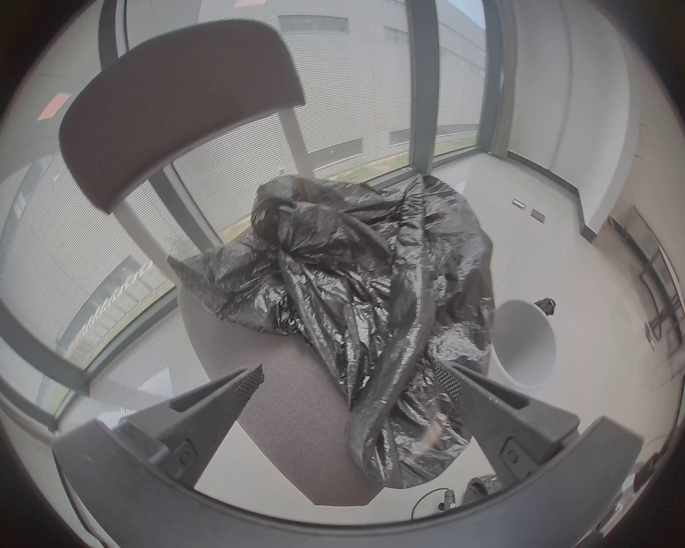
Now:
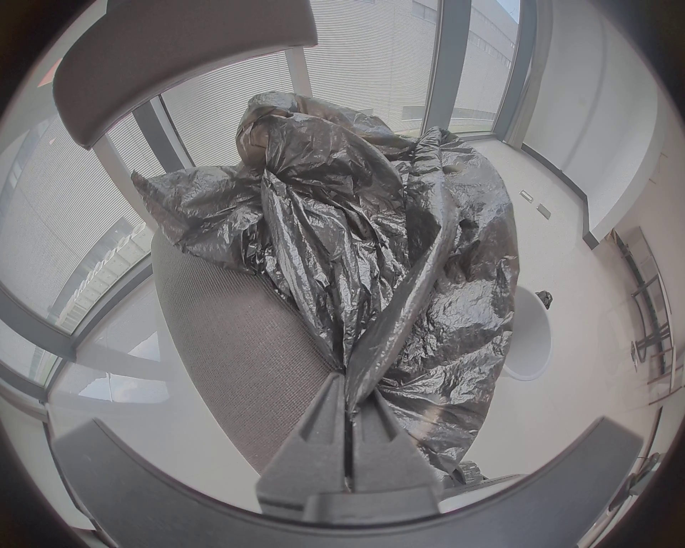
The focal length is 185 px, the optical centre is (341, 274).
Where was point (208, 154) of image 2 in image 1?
[219, 208]
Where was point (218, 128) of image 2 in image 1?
[224, 183]
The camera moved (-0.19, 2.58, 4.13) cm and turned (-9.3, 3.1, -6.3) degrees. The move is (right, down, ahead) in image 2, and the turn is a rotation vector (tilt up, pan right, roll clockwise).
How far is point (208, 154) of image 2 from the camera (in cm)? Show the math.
Same point in image 1: (219, 208)
Lens distortion: too large to triangulate
Estimated depth ≈ 56.7 cm
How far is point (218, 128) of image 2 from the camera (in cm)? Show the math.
Same point in image 1: (224, 183)
Lens distortion: too large to triangulate
Estimated depth ≈ 51.6 cm
